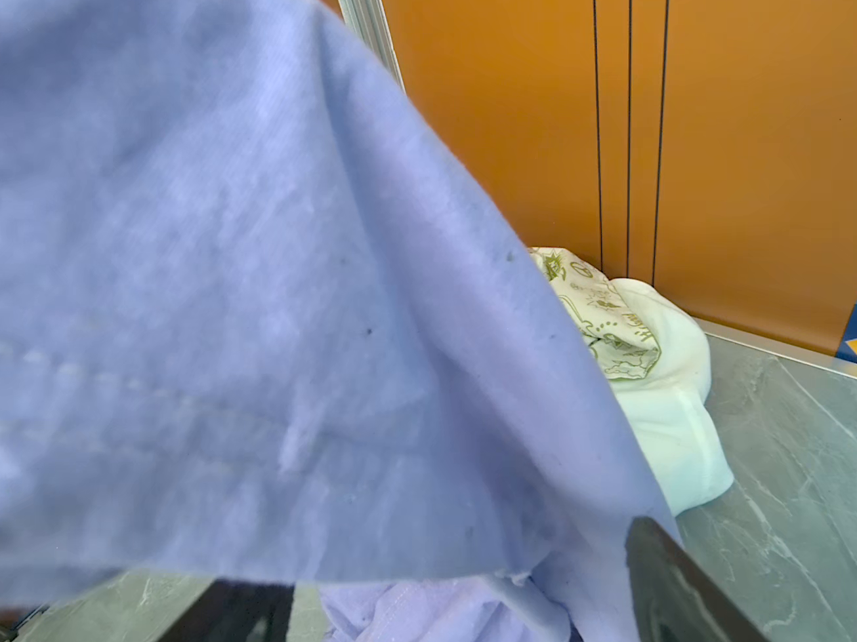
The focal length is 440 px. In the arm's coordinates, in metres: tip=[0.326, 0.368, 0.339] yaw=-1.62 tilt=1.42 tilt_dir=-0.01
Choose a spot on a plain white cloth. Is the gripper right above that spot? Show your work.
Plain white cloth: pixel (670, 425)
Going straight down, the gripper lands: below the image
Offset right in the image ≈ 0.130 m
Offset up in the image ≈ 0.192 m
Image right, in the arm's axes = (cos(yaw), sin(yaw)) = (cos(-1.62), sin(-1.62)) = (-0.049, -0.999)
Image up, in the arm's axes = (-sin(yaw), cos(yaw)) = (0.999, -0.049)
Move = offset right × image right + offset up × image up = 0.130 × (-0.049, -0.999) + 0.192 × (0.999, -0.049) = (0.185, -0.139) m
Target = tip + move = (0.326, 0.368) + (0.185, -0.139) = (0.511, 0.229) m
Length of the move = √(0.185² + (-0.139)²) = 0.231 m
Lined up (within 0.02 m)? 0.231 ≥ 0.02, so no
